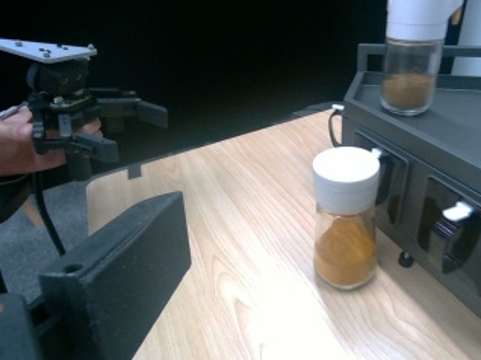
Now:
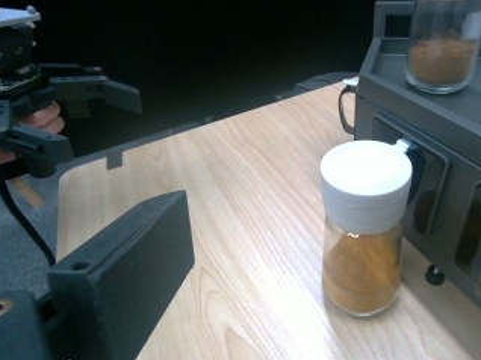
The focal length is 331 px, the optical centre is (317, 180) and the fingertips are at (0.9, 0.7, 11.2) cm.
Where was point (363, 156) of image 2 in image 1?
[345, 156]
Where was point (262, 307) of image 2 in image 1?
[265, 284]
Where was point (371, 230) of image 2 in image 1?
[351, 210]
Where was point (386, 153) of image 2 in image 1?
[363, 154]
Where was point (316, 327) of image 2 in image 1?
[309, 298]
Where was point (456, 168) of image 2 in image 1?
[414, 168]
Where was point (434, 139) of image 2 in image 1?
[399, 147]
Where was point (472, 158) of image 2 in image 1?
[426, 160]
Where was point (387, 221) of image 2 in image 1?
[364, 203]
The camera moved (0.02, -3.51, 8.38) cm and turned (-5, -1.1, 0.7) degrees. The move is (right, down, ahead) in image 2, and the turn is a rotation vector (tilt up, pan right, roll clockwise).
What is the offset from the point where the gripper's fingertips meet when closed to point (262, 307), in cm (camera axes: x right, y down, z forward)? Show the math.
Same point in image 1: (265, 284)
Lens distortion: small
Corrected for the turn = (265, 284) rotated by (5, 1.1, -0.7) degrees = (274, 253)
Disparity in y = 253 - 307 = -54 px
Pixels from centre = 253 - 180 = 73 px
Depth = (focal length * move down - pixels from centre * move ahead) / disparity = (331 * (-3.51) - 73 * 8.38) / (-54) = (-1161.81 - 611.74) / (-54) = -1773.55 / (-54) = 32.8 cm
Right of the camera = (x - centre x) * depth / focal length = (262 - 317) * 32.8 / 331 = -5.5 cm
Down from the camera = (y - centre y) * depth / focal length = (307 - 180) * 32.8 / 331 = 12.6 cm
From the fingertips = (right, down, depth) - fingertips = (-5.5, 12.6, 32.8) - (0.9, 0.7, 11.2) = (-6.4, 11.9, 21.6) cm
Would closing now pinch that exact spot? no
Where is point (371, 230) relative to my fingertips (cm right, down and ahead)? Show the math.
Same point in image 1: (351, 210)
Lens distortion: small
Corrected for the turn = (351, 210) rotated by (5, 1.1, -0.7) degrees = (357, 181)
Disparity in y = 181 - 230 = -49 px
Pixels from centre = 181 - 180 = 1 px
Depth = (focal length * move down - pixels from centre * move ahead) / disparity = (331 * (-3.51) - 1 * 8.38) / (-49) = (-1161.81 - 8.38) / (-49) = -1170.19 / (-49) = 23.9 cm
Right of the camera = (x - centre x) * depth / focal length = (371 - 317) * 23.9 / 331 = 3.9 cm
Down from the camera = (y - centre y) * depth / focal length = (230 - 180) * 23.9 / 331 = 3.6 cm
From the fingertips = (right, down, depth) - fingertips = (3.9, 3.6, 23.9) - (0.9, 0.7, 11.2) = (3.0, 2.9, 12.7) cm
Would closing now pinch that exact spot? no
